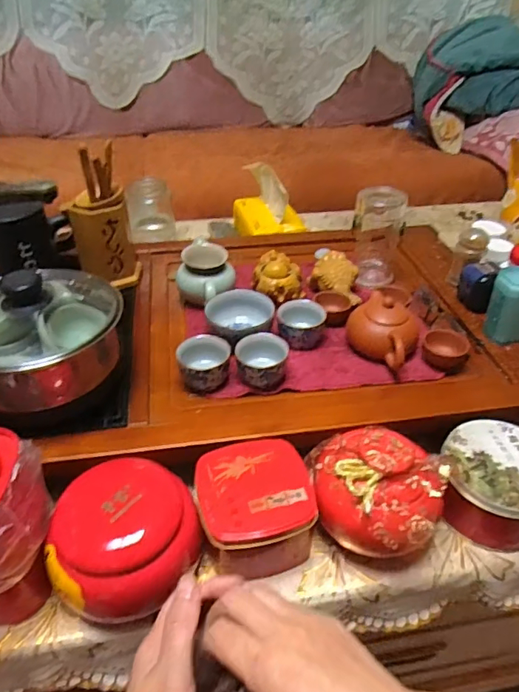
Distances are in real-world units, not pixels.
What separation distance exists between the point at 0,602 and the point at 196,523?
0.567ft

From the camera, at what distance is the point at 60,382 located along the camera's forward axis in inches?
18.63

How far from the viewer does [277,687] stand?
0.865 feet

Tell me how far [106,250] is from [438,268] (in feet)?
1.537

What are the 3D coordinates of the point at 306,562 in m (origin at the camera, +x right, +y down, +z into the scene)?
(0.042, 0.194, 0.447)

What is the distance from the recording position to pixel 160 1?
1.606 m

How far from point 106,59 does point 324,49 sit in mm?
735

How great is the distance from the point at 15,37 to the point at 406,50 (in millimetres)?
1304

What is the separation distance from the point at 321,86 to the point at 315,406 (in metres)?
1.602

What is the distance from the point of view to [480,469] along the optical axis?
0.451 m

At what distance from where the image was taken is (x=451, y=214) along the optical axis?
3.455ft

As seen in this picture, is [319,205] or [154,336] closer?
[154,336]

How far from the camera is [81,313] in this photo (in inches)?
19.51

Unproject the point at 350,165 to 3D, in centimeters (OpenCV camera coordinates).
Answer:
(27.4, -54.7, 150.9)

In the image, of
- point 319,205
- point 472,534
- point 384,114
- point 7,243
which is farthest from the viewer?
point 384,114

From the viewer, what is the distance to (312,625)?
29.5 cm

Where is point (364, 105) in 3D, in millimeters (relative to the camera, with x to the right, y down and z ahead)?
(387, -884, 1833)

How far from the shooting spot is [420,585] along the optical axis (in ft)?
1.443

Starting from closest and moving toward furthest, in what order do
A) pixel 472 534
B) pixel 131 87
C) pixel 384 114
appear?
pixel 472 534, pixel 131 87, pixel 384 114

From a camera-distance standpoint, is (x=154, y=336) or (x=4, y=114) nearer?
(x=154, y=336)

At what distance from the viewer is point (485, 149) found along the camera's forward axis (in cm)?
152.9

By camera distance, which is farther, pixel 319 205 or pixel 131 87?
pixel 131 87

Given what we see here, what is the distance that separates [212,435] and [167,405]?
2.64 inches
